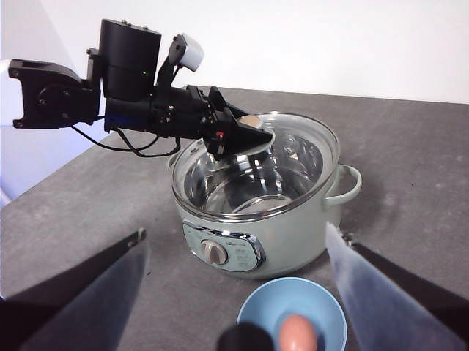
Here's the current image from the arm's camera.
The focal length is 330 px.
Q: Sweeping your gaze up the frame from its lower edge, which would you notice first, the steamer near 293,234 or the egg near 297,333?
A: The egg
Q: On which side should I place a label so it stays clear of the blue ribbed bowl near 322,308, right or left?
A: Left
